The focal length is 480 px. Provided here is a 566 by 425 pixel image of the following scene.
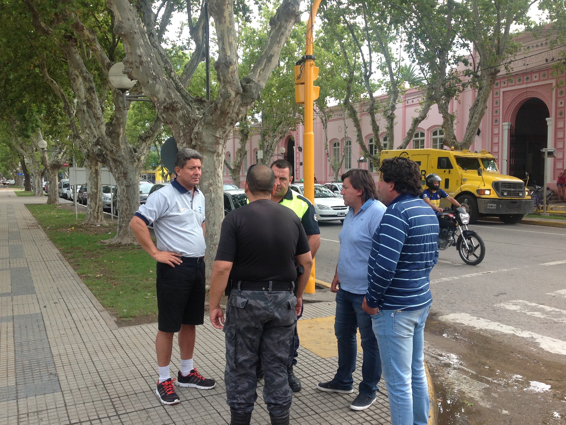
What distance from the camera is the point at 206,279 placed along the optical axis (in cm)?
735

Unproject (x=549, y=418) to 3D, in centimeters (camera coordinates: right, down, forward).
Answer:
(205, 158, 371)

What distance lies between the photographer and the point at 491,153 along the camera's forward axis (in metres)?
24.8

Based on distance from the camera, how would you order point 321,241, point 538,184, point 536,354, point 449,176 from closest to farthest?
point 536,354 → point 321,241 → point 449,176 → point 538,184

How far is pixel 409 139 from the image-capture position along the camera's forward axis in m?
22.0

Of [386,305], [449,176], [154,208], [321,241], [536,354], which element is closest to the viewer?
[386,305]

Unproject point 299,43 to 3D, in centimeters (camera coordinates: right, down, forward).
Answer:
(90, -907, 2595)

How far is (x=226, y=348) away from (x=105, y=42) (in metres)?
14.7

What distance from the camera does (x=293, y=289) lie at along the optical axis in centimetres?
306

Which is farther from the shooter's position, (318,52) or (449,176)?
(318,52)

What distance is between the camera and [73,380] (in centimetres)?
407

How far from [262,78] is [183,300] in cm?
473

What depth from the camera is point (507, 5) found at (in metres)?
17.3

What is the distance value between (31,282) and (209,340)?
4.56 meters

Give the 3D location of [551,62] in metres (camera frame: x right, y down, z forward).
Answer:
(12.17, -6.79, 21.91)

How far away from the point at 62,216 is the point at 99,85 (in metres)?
6.89

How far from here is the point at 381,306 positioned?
2.94m

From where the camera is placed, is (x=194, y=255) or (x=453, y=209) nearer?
(x=194, y=255)

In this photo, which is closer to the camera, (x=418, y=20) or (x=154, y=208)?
(x=154, y=208)

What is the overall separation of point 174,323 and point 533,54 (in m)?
24.4

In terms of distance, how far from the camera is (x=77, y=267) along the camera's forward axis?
377 inches

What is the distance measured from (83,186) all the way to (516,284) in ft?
122

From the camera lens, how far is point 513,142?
24070 millimetres
